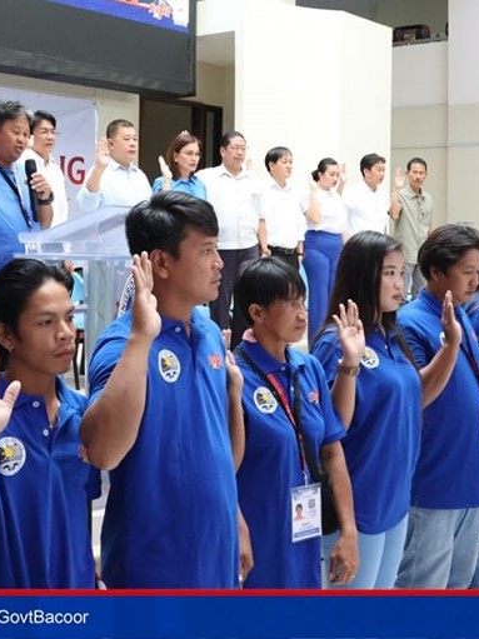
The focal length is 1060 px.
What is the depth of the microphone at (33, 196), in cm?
395.1
